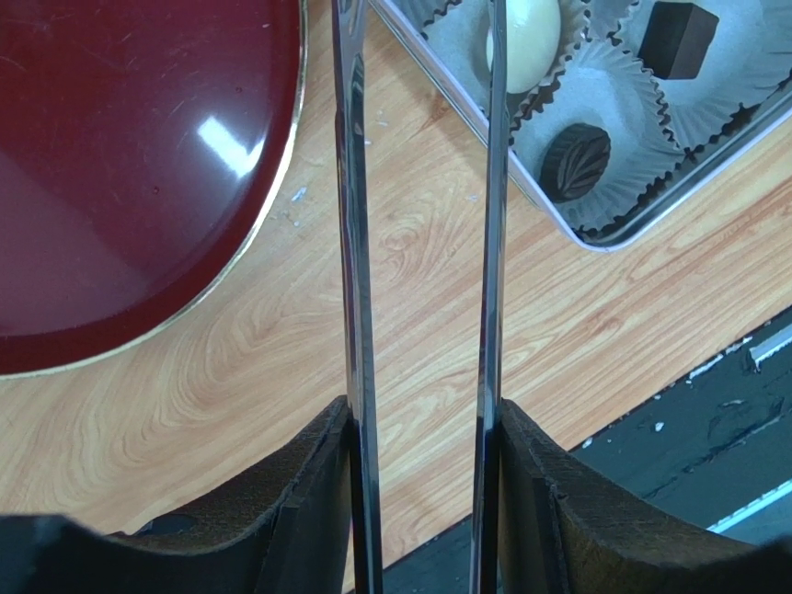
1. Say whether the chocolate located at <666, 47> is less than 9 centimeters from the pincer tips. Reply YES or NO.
NO
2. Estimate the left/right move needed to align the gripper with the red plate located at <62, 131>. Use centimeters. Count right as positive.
-15
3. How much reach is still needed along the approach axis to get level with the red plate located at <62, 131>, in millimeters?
138
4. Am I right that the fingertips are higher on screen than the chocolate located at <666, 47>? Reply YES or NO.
NO
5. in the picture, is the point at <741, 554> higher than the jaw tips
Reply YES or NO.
NO
